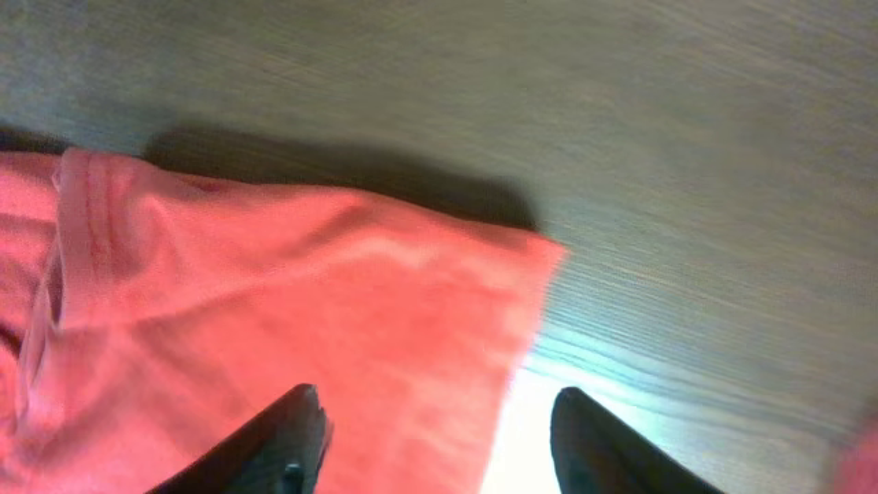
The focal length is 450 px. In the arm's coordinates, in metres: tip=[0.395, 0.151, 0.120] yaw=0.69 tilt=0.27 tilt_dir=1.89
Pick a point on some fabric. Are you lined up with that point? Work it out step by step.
Fabric: at (206, 292)
Going straight down, the gripper lands at: (411, 280)
Error right in the image ≈ -0.092 m
Error up in the image ≈ -0.006 m
Image right, in the arm's axes = (cos(yaw), sin(yaw)) = (cos(0.69), sin(0.69)) = (0.771, 0.637)
Image up, in the arm's axes = (-sin(yaw), cos(yaw)) = (-0.637, 0.771)
Move = error right * image right + error up * image up = -0.092 * (0.771, 0.637) + (-0.006) * (-0.637, 0.771) = (-0.067, -0.063) m
Target = tip + move = (0.395, 0.151) + (-0.067, -0.063) = (0.328, 0.088) m
Length of the move = sqrt((-0.067)^2 + (-0.063)^2) = 0.092 m
Lined up (within 0.02 m)? 0.092 >= 0.02, so no
